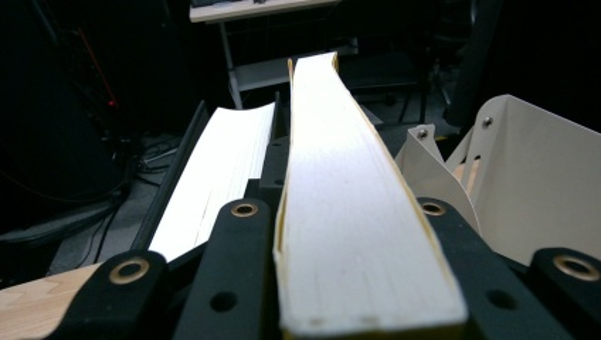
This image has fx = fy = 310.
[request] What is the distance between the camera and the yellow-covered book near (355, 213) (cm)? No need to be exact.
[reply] 7 centimetres
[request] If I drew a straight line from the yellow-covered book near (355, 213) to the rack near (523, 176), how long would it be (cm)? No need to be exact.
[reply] 23 centimetres
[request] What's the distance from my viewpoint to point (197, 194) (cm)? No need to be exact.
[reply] 11 centimetres
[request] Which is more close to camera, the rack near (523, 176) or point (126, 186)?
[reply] the rack near (523, 176)
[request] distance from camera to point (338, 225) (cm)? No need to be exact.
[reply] 7 centimetres
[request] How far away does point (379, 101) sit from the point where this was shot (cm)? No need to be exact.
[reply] 200 centimetres
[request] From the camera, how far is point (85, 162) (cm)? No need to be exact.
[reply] 130 centimetres
